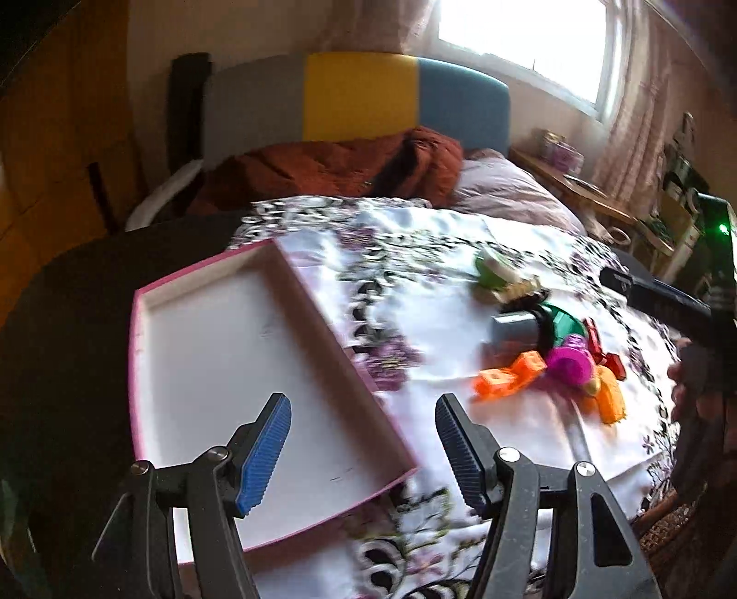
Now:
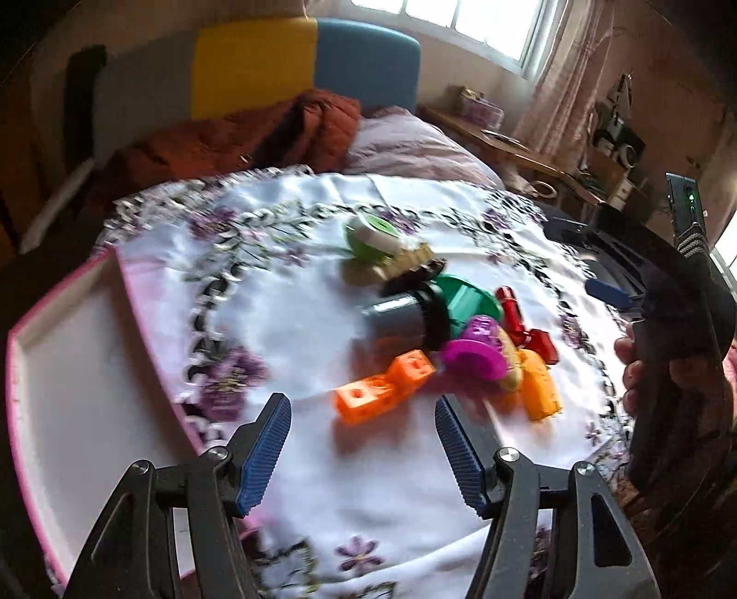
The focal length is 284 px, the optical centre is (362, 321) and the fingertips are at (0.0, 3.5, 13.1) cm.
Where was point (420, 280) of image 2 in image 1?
[534, 303]
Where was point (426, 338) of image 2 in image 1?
[538, 345]
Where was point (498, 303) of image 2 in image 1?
[584, 329]
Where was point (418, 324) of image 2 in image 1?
[533, 333]
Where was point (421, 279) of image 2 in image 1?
[535, 302]
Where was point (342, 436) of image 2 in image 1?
[476, 410]
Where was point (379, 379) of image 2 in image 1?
[506, 370]
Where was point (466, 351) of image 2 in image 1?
[567, 357]
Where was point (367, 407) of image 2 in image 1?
[500, 387]
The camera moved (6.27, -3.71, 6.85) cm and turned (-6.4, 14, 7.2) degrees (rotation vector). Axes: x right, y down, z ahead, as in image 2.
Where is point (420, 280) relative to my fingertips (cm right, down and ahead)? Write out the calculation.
Same point in image 1: (534, 303)
Lens distortion: too large to triangulate
Estimated depth: about 23.0 cm
Right of the camera = (x - centre x) * depth / focal length = (420 - 362) * 23.0 / 284 = 4.7 cm
Down from the camera = (y - centre y) * depth / focal length = (280 - 321) * 23.0 / 284 = -3.3 cm
Offset = (right, down, depth) - fingertips = (4.7, -3.3, 23.0) - (0.0, 3.5, 13.1) = (4.7, -6.8, 9.9) cm
If I closed now, would that point be between the fingertips? no
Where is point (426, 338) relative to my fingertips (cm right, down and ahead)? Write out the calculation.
Same point in image 1: (538, 345)
Lens distortion: significant, but it mostly cancels in the depth
With the camera's turn undone = (538, 345) rotated by (6.4, -14, -7.2) degrees = (453, 296)
Shift in y = 296 - 338 = -42 px
Pixels from centre = 296 - 321 = -25 px
Depth = (focal length * move down - pixels from centre * move ahead) / shift = (284 * (-3.71) - (-25) * 6.85) / (-42) = (-1053.64 - (-171.25)) / (-42) = -882.39 / (-42) = 21.0 cm
Right of the camera = (x - centre x) * depth / focal length = (426 - 362) * 21.0 / 284 = 4.7 cm
Down from the camera = (y - centre y) * depth / focal length = (338 - 321) * 21.0 / 284 = 1.3 cm
Offset = (right, down, depth) - fingertips = (4.7, 1.3, 21.0) - (0.0, 3.5, 13.1) = (4.7, -2.2, 7.9) cm
If I closed now, would that point be between the fingertips? no
